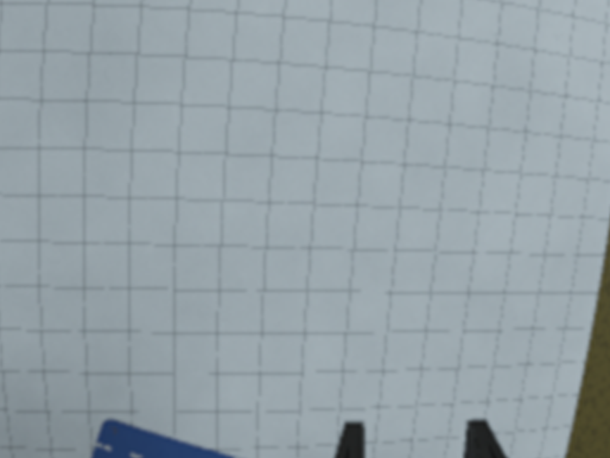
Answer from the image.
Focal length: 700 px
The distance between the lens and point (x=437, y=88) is 22.2 centimeters.
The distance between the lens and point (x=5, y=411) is 21.6 centimeters.
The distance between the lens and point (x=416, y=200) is 22.9 centimeters.
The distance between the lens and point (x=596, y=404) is 26.3 centimeters.
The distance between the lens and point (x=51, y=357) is 21.6 centimeters.
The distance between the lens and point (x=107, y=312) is 21.6 centimeters.
